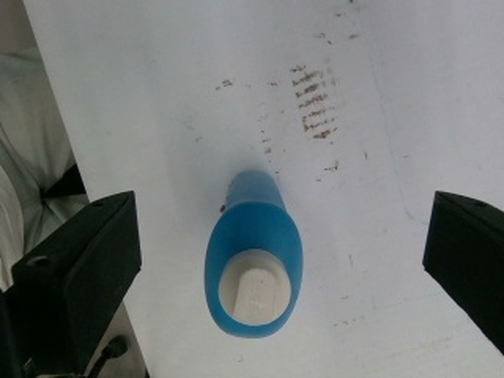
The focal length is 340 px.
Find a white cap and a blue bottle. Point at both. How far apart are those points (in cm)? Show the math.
White cap: pixel (254, 287), depth ≈ 14.4 cm
Blue bottle: pixel (254, 265), depth ≈ 14.4 cm
Gap in the image plane ≈ 0.9 cm
Depth gap = 14.4 - 14.4 = 0.0 cm
Straight-line distance = √(gap in the image plane² + depth gap²) = √(0.9² + 0.0²) = 0.9 cm
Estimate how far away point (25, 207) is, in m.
0.477
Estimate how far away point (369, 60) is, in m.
0.320
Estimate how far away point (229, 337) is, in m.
0.359
